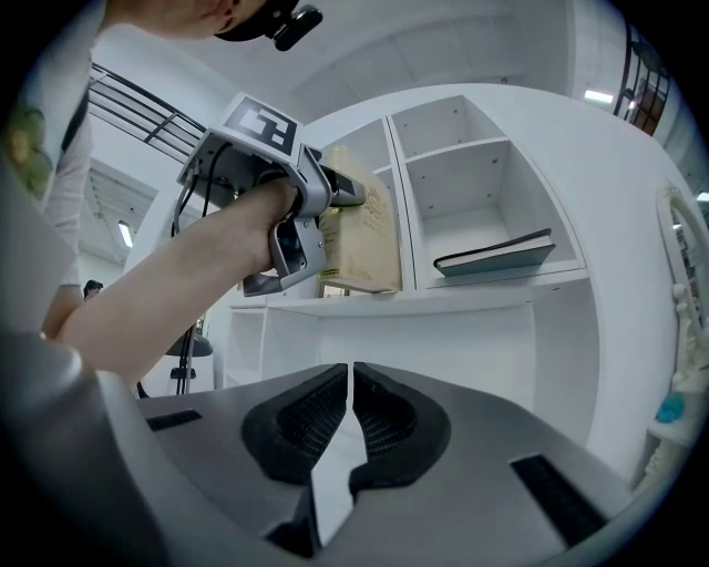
What's the distance from my viewpoint to the dark grey book at column 493, row 254? Answer in millimetres. -> 163mm
What's the spatial distance between the dark grey book at column 493, row 254 and the spot at column 281, row 147? Answer in millimetres. -> 233mm
I want to know how far the spot at column 417, row 346 is from the camera. Answer in millimetres. -> 444mm
What's the depth of the spot at column 277, row 195 in this frame? Answer in millimetres. -> 120mm
Which one is less deep in the scene, the spot at column 418, row 278 or the spot at column 371, row 415? -> the spot at column 371, row 415
Has the spot at column 432, row 150 got more than 1000mm of space between it and the camera? Return a boolean. -> false
